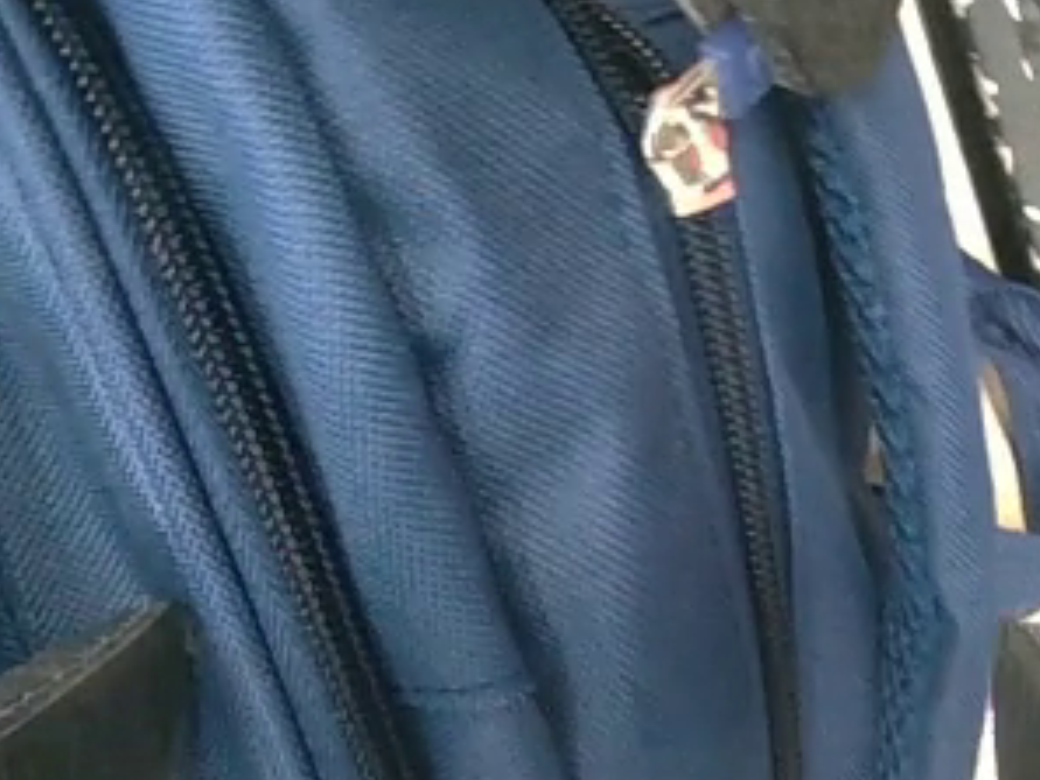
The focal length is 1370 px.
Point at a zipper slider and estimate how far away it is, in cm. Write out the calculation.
Position in the image: (684, 131)
Edges: (673, 87), (704, 212)
Size in pixels = √((704 - 673)² + (212 - 87)²) = 129 px
True size ≈ 1.4 cm
Depth = focal length × true size / size in pixels = 1370 × 1.4 / 129 = 14.9 cm
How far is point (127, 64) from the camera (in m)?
0.13
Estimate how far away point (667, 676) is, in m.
0.15
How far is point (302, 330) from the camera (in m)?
0.13
